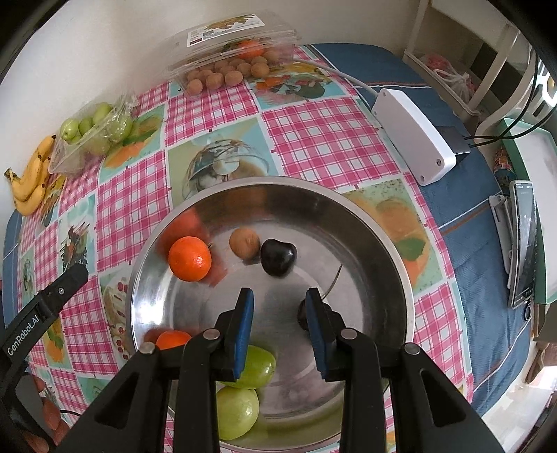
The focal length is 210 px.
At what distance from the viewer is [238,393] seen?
13.0cm

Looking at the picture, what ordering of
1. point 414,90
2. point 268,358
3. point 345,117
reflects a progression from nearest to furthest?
point 268,358 → point 345,117 → point 414,90

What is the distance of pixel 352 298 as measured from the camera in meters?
0.167

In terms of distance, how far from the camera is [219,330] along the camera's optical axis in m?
0.083

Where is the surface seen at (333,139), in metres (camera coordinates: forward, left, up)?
(0.209, -0.061, 0.109)

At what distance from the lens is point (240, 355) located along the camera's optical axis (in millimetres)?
71

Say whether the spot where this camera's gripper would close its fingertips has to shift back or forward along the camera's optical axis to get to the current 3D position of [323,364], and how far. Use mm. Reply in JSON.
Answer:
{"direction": "back", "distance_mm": 64}

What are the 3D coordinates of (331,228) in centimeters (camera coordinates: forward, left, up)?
(17.4, -4.5, 0.9)

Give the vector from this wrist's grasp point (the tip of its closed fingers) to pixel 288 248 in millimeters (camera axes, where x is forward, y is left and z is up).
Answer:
(32, -7, 29)

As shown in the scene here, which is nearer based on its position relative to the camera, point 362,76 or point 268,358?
point 268,358

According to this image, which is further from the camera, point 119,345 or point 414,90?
point 414,90

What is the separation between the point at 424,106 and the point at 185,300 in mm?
412

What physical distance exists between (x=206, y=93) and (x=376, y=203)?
0.274 metres

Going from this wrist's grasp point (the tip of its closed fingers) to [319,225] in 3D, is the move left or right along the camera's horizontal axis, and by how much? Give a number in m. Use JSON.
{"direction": "right", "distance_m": 0.034}

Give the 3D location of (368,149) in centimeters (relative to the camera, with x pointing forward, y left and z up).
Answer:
(20.5, -10.0, 9.9)

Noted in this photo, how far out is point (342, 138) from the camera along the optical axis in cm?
20.9

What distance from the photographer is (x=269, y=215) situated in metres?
0.185

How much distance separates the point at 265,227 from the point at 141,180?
0.168 meters

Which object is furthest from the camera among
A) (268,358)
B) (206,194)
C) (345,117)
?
(345,117)

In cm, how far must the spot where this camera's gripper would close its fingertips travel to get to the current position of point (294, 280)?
5.0

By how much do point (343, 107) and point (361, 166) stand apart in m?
0.091

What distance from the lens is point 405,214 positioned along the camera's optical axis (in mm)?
184

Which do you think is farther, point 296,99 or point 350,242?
point 296,99

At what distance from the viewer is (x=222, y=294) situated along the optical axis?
177 millimetres

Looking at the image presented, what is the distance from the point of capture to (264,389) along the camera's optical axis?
153mm

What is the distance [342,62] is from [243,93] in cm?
18.8

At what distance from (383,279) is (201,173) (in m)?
0.201
